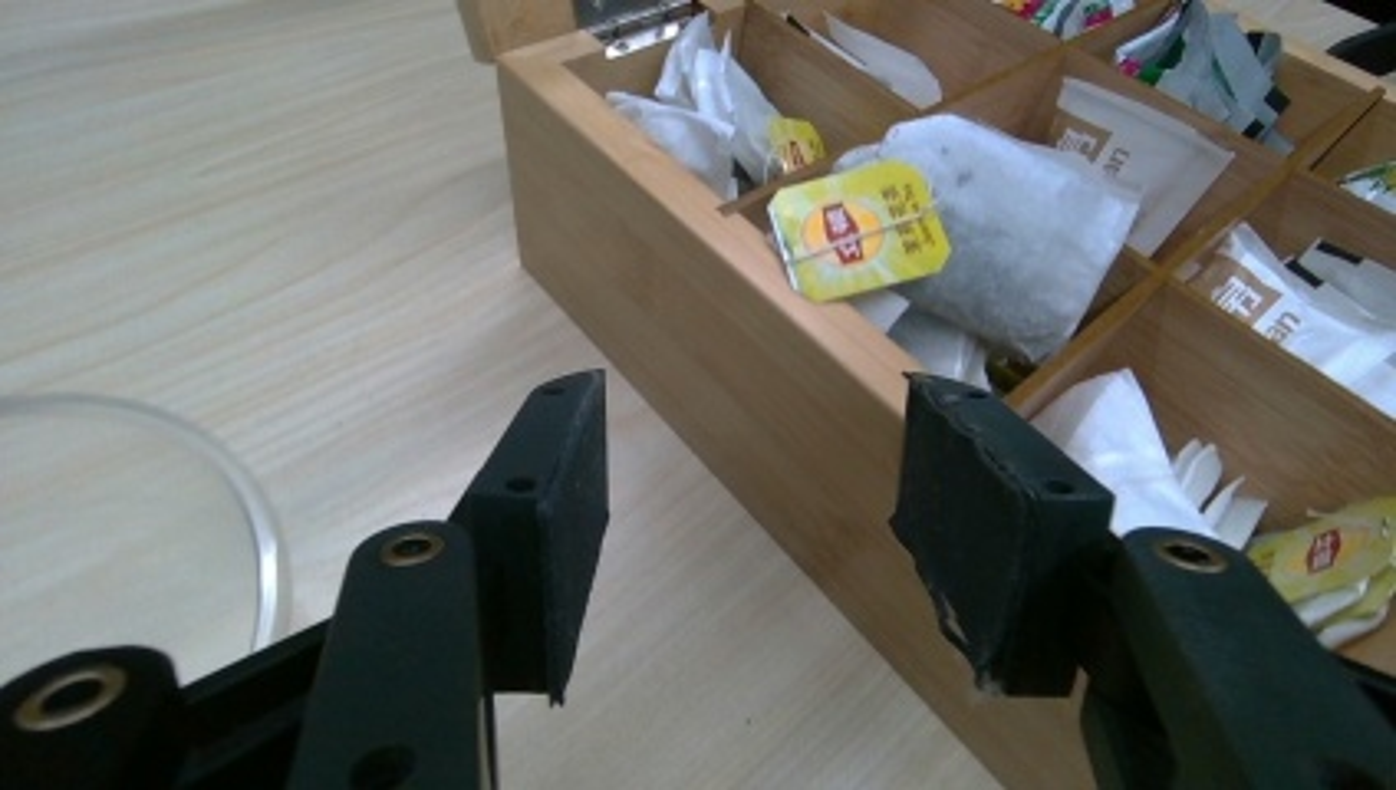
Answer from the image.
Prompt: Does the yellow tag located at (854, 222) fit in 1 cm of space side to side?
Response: no

